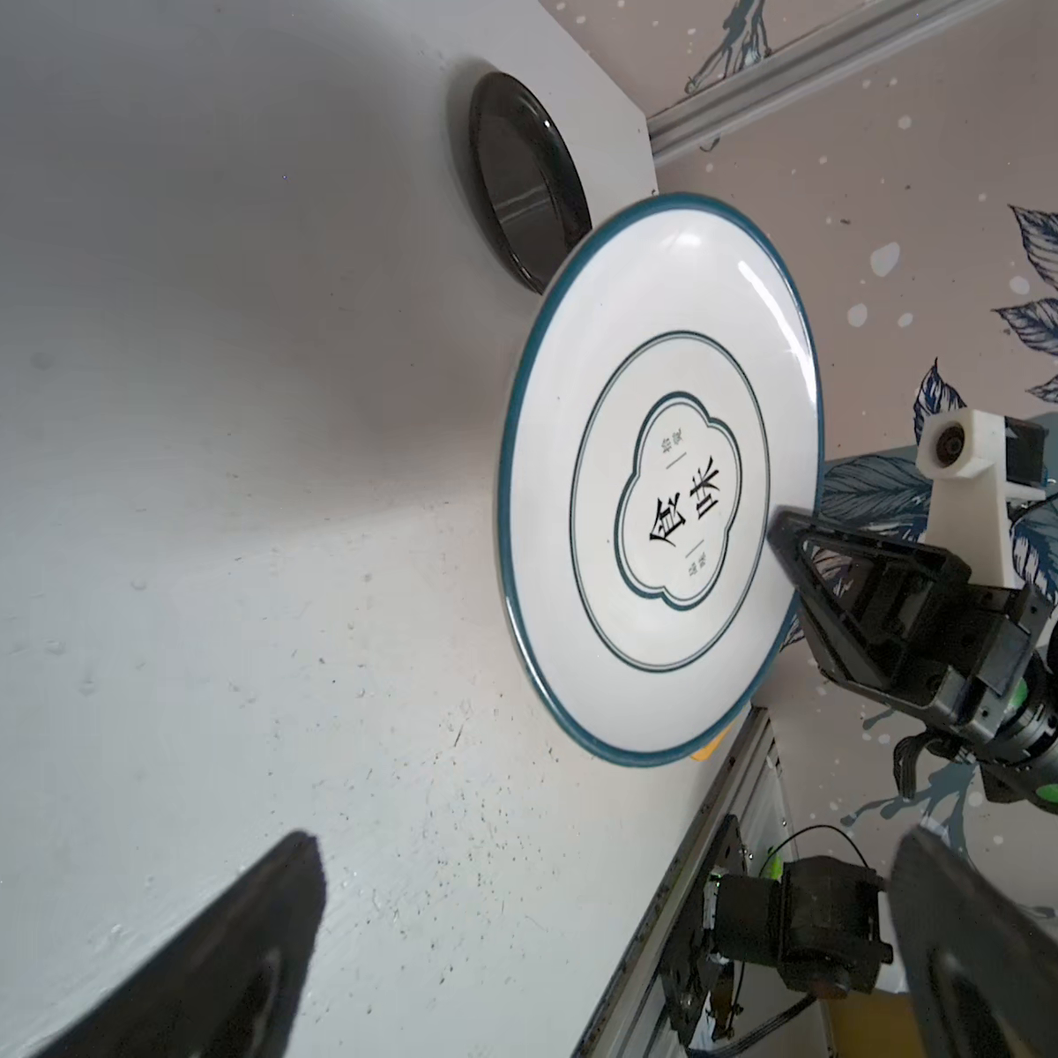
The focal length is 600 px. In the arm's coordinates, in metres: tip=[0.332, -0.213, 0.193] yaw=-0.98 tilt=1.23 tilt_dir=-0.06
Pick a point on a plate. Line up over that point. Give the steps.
Plate: at (664, 406)
Going straight down, the gripper lands at: (73, 822)
Gap right in the picture ≈ 0.071 m
Gap up in the picture ≈ 0.120 m
Picture right, in the arm's axes = (cos(yaw), sin(yaw)) = (cos(-0.98), sin(-0.98)) = (0.557, -0.830)
Picture up, in the arm's axes = (-sin(yaw), cos(yaw)) = (0.830, 0.557)
Move = gap right · picture right + gap up · picture up = 0.071 · (0.557, -0.830) + 0.120 · (0.830, 0.557) = (0.139, 0.008) m
Goal = tip + move = (0.332, -0.213) + (0.139, 0.008) = (0.471, -0.205) m
Distance to move = √(0.139² + 0.008²) = 0.139 m
Already lined up (within 0.02 m)? 0.139 ≥ 0.02, so no
